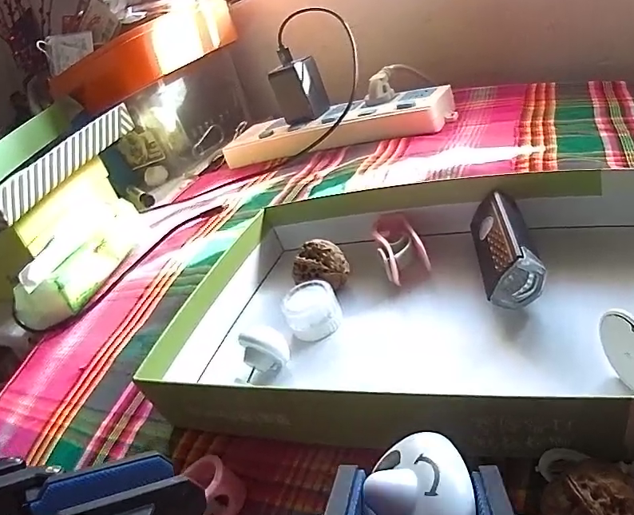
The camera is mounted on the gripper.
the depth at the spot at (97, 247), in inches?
17 in.
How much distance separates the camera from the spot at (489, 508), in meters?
0.09 m.
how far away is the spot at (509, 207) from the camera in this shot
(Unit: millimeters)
228 mm.
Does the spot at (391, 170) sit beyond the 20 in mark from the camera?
No.
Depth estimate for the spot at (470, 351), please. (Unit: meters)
0.20 m.
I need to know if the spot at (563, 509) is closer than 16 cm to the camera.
Yes.
